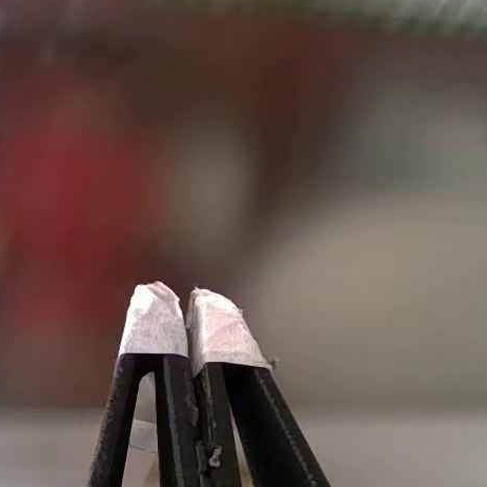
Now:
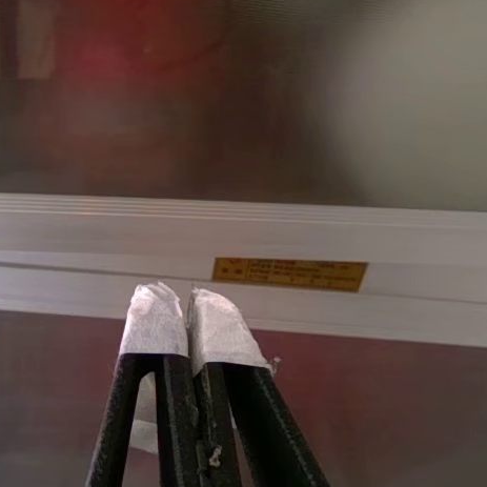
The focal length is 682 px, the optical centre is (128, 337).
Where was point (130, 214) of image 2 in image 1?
[80, 435]
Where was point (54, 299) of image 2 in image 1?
out of view
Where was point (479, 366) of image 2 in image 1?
out of view
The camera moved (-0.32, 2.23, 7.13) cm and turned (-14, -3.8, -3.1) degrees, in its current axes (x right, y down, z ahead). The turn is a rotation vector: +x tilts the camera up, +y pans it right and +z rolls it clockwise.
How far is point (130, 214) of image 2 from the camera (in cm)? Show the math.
In image 1: (80, 435)
Lens distortion: small
With the camera's turn undone = (80, 435) rotated by (14, 3.8, 3.1) degrees = (125, 266)
Parallax in y = 266 − 214 = 52 px
Pixels from centre = 266 − 337 = -71 px
Depth = (focal length × move down − pixels from centre × move ahead) ÷ parallax = (682 × 2.23 − (-71) × 7.13) ÷ 52 = (1520.86 − (-506.23)) ÷ 52 = 2027.09 ÷ 52 = 39.0 cm
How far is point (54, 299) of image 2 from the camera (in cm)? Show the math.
In image 1: out of view, so can't triangulate
Depth ≈ 42.7 cm
